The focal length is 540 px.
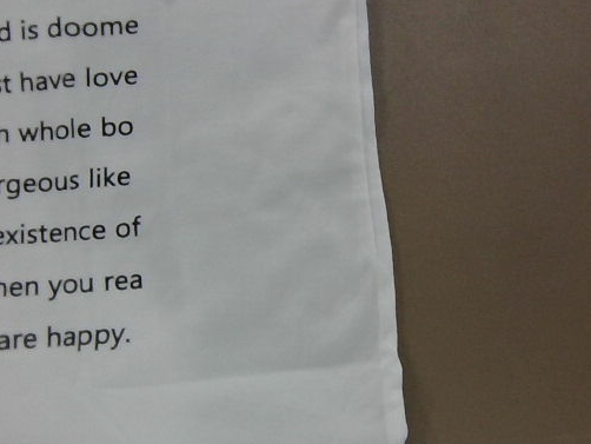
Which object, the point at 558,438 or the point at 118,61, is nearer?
the point at 558,438

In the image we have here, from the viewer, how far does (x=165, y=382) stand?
230mm

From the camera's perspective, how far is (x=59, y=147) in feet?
0.80

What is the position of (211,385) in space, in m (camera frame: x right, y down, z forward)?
(-0.035, 0.068, 0.228)

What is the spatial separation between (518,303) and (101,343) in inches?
6.95

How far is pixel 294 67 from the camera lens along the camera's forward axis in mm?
237

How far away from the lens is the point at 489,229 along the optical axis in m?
0.23

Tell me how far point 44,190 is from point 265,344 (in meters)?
0.12

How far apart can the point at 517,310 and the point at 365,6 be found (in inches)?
5.70

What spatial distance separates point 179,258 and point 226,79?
0.08m

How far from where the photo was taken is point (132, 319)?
235 mm

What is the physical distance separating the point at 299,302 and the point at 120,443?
0.09 meters

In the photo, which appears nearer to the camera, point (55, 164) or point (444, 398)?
point (444, 398)

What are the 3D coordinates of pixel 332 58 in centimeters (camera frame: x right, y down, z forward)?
(1.6, -7.1, 23.5)

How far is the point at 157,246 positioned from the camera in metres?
0.24

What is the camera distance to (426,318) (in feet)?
0.74

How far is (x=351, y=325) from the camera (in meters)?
0.23

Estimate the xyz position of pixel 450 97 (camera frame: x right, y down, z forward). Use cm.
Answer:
(6.7, -5.4, 23.2)

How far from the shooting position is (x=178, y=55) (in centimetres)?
24.2

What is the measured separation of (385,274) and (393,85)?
8.2 centimetres
